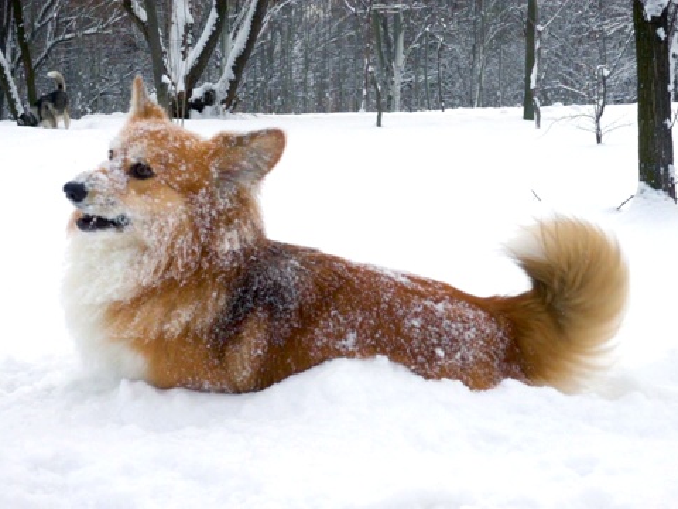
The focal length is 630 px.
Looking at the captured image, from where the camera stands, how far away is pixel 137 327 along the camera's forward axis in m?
2.55

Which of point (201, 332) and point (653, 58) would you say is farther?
point (653, 58)

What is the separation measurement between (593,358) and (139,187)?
2.02m

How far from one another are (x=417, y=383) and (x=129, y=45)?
90.9 ft

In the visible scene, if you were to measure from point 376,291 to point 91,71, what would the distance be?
39162mm

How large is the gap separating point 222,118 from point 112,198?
1353cm

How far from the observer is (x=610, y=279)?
2.62 m

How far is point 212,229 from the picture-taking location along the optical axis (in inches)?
102

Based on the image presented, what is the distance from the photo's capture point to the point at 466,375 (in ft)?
7.93

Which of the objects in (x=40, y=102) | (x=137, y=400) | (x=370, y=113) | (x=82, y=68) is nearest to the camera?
(x=137, y=400)

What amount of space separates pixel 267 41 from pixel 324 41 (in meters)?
4.92

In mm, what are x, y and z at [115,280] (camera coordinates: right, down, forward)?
(-907, 106, 2583)

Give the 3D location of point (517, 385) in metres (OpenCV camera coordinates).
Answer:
(0.69, 0.51, 2.41)

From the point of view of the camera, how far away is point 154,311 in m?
2.55

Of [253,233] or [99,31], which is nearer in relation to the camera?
[253,233]

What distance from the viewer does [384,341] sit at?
2447 mm

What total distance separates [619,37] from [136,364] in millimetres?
31085

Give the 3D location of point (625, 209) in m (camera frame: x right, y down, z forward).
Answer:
(3.03, -0.47, 6.57)

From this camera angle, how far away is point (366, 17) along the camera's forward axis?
17.1 m

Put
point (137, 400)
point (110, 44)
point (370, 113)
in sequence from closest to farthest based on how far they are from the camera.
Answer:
1. point (137, 400)
2. point (370, 113)
3. point (110, 44)

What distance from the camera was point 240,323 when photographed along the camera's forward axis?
2.53 meters

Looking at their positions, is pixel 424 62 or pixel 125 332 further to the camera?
pixel 424 62

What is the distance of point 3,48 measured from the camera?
2200 centimetres
